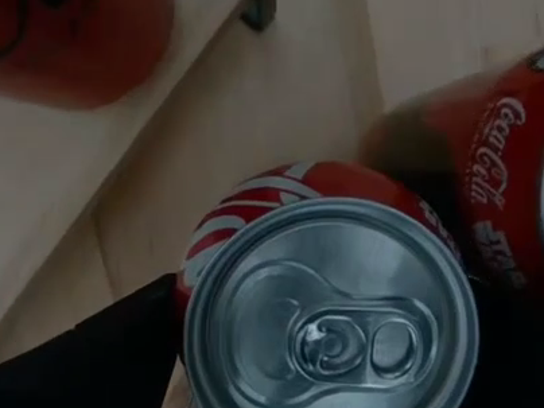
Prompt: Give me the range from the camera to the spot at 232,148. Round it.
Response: About 19 centimeters from the camera.

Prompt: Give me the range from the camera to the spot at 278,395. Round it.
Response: About 8 centimeters from the camera.

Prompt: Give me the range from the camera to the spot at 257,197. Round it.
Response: About 9 centimeters from the camera.

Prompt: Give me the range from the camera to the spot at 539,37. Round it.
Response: About 19 centimeters from the camera.

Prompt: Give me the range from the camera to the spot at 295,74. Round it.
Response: About 19 centimeters from the camera.

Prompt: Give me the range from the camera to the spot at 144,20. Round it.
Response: About 13 centimeters from the camera.

